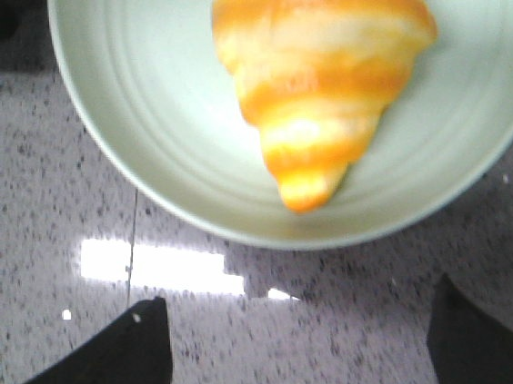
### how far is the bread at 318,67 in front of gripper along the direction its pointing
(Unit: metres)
About 0.064 metres.

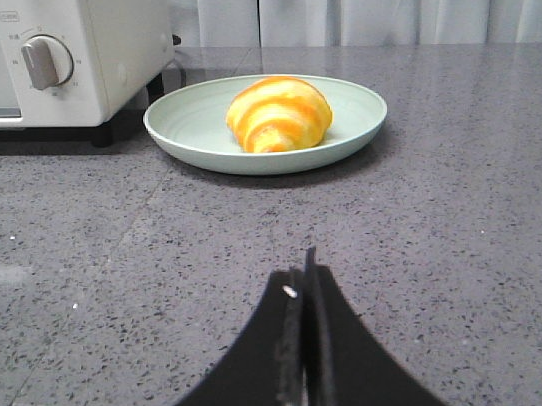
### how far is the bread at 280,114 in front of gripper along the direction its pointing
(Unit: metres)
About 0.250 metres.

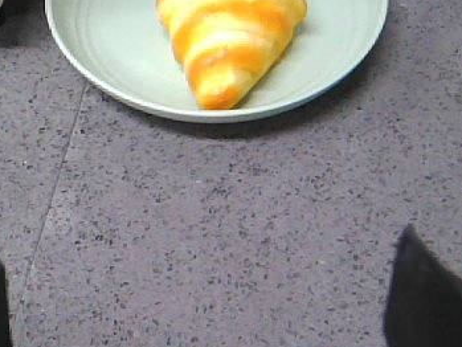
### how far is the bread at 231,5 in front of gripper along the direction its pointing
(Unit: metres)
About 0.245 metres.

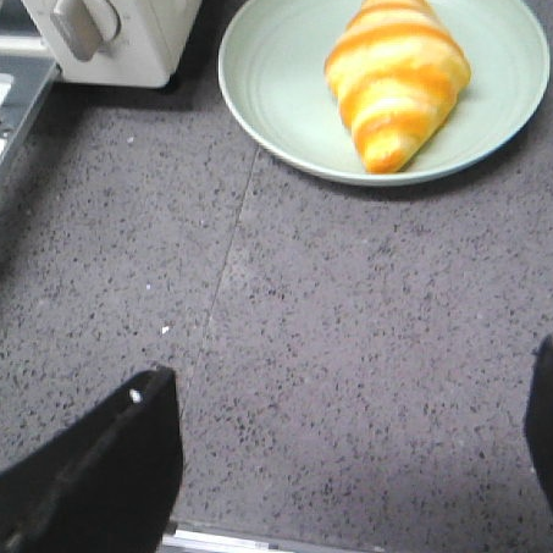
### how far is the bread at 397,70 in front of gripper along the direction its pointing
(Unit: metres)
About 0.241 metres.

